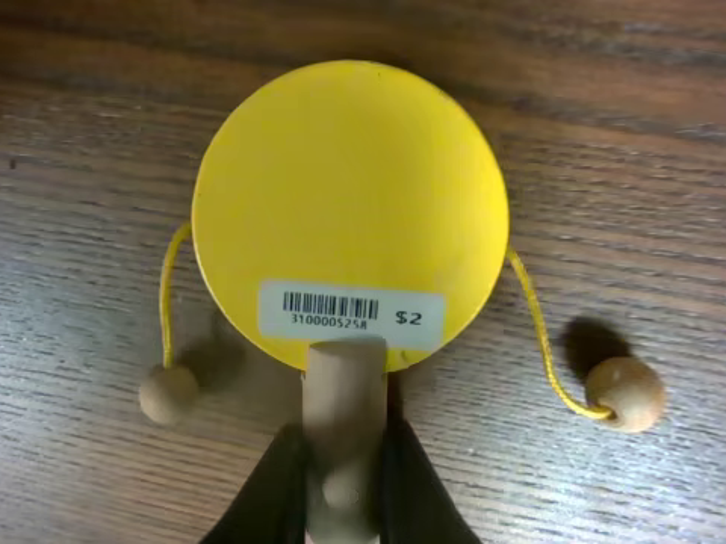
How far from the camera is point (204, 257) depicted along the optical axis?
7.9cm

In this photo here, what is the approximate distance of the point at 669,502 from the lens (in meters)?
0.098

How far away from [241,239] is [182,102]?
0.031m

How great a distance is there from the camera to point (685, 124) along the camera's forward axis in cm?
8.2

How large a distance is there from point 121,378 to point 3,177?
0.158 feet

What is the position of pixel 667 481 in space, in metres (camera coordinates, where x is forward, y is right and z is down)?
(0.097, 0.058, 0.040)

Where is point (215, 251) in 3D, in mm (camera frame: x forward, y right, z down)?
(79, -24, -3)

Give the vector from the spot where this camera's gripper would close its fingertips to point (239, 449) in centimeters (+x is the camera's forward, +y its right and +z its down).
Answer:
(1.0, -2.0, 0.4)

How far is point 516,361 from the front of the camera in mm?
94

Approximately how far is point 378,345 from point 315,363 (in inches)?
0.42

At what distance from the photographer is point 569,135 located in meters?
0.083

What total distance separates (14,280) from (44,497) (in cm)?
5.5

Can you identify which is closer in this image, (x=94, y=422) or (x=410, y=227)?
(x=410, y=227)

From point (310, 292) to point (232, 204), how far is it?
1.9cm

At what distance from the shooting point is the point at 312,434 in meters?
0.080

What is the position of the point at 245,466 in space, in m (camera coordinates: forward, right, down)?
(0.105, -0.026, 0.042)

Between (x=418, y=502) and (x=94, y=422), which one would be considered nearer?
(x=418, y=502)

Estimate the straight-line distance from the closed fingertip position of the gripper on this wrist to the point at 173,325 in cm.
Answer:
4.0

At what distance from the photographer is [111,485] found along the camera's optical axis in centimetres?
11.0

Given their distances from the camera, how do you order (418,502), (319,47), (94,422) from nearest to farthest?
(418,502) < (319,47) < (94,422)

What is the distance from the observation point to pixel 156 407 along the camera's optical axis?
9.4 centimetres

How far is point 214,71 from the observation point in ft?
0.283

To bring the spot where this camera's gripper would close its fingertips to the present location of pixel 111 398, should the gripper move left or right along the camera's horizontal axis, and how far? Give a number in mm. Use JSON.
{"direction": "left", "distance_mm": 49}

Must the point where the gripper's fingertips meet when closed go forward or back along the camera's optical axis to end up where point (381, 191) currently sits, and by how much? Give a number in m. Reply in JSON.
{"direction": "back", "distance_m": 0.017}

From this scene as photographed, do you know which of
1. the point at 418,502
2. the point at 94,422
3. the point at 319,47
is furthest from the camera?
the point at 94,422

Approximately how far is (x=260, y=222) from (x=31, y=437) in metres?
0.083
